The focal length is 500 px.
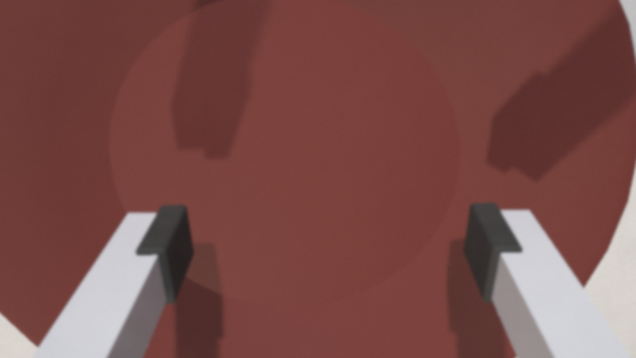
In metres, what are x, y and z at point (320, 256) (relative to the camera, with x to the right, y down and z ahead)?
(0.001, 0.024, 0.156)

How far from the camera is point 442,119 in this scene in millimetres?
135

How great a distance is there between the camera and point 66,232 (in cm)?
14.3

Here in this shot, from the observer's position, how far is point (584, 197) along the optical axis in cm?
12.9

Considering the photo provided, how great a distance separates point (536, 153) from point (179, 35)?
0.313ft

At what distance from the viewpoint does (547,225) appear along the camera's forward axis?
0.448ft

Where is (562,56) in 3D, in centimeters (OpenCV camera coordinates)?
(5.6, -2.8, 11.4)

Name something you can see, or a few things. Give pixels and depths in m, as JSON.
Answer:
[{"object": "plate", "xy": [274, 146], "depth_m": 0.139}]

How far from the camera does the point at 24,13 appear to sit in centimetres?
11.1

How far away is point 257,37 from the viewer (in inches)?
4.91

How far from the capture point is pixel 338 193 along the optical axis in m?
0.146

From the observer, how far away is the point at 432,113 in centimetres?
13.4
